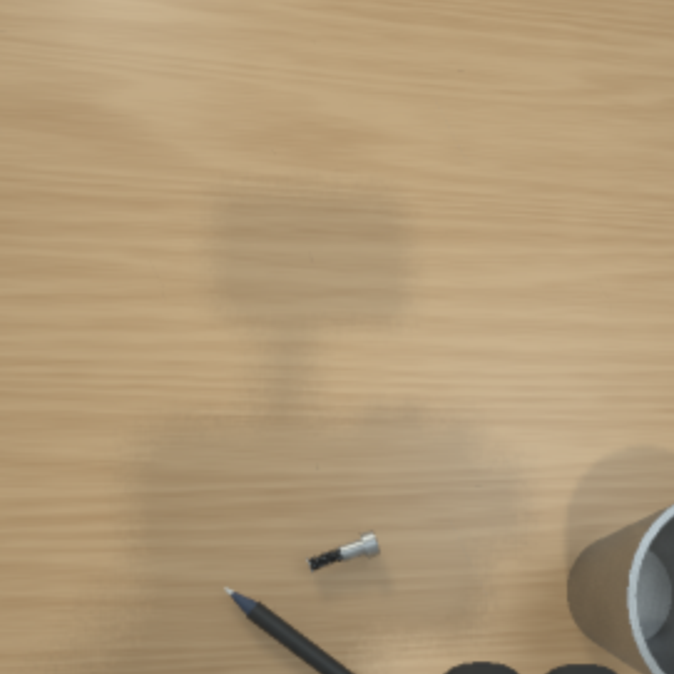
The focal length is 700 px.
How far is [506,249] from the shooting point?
372 mm

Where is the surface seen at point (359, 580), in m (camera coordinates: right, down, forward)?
(0.011, 0.115, 0.317)

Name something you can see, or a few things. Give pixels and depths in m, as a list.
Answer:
- bolt (349, 550): 0.312 m
- pen (334, 672): 0.296 m

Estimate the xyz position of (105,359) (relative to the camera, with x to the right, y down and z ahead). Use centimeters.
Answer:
(-10.3, 1.4, 35.1)

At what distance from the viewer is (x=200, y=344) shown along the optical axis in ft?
1.161

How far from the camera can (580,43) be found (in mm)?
413

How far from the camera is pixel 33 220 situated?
373mm

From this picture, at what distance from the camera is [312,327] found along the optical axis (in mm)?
357

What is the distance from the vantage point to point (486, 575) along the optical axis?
1.042 feet

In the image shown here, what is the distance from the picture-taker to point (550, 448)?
1.109 ft

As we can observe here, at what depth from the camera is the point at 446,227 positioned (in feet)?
1.232
